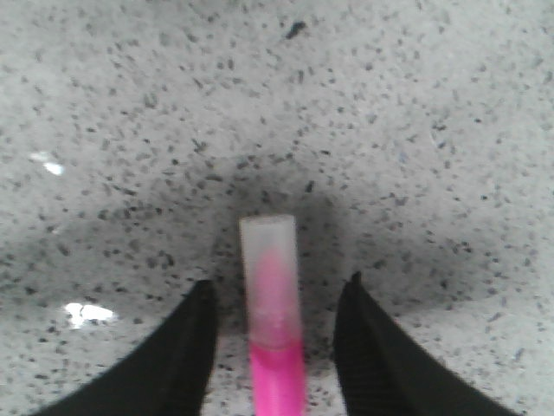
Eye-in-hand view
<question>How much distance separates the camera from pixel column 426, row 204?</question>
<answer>About 13.1 cm</answer>
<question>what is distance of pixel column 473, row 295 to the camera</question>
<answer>About 13.7 cm</answer>
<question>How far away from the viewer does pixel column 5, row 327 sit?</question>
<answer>About 12.0 cm</answer>
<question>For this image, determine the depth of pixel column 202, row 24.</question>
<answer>About 11.5 cm</answer>
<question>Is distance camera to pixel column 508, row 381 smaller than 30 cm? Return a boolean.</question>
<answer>True</answer>
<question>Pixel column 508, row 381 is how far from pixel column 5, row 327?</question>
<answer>About 15.7 cm</answer>
